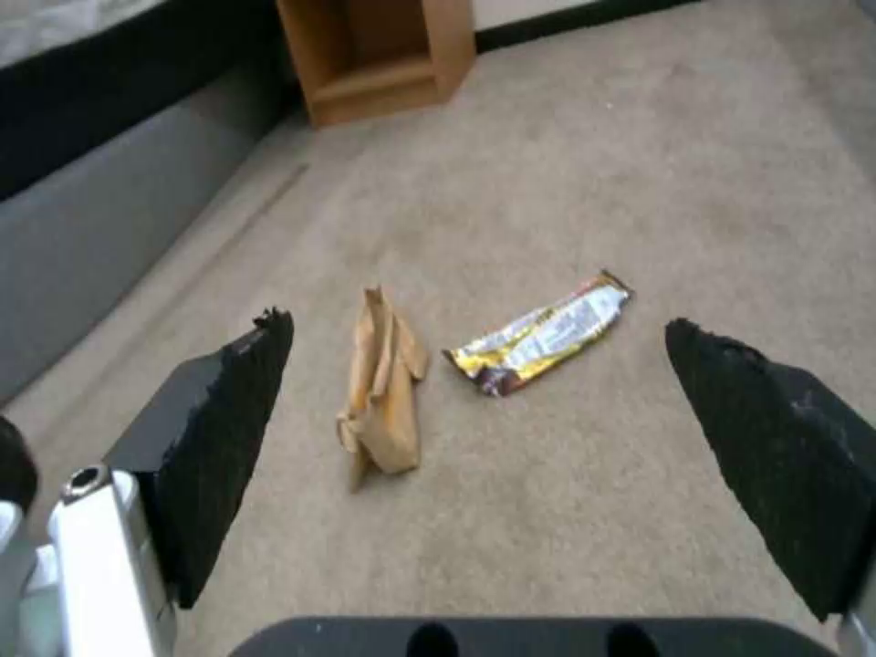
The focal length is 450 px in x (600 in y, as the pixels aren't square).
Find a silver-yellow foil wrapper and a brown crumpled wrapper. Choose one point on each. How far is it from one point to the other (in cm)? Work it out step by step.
Silver-yellow foil wrapper: pixel (541, 335), depth ≈ 47.3 cm
Brown crumpled wrapper: pixel (383, 393), depth ≈ 42.7 cm
Difference in the image plane ≈ 16.7 cm
Depth difference = 47.3 − 42.7 = 4.6 cm
Straight-line distance = √(difference in the image plane² + depth difference²) = √(16.7² + 4.6²) = 17.3 cm
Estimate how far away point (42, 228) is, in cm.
71.7
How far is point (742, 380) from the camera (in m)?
0.091
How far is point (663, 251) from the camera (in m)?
0.526
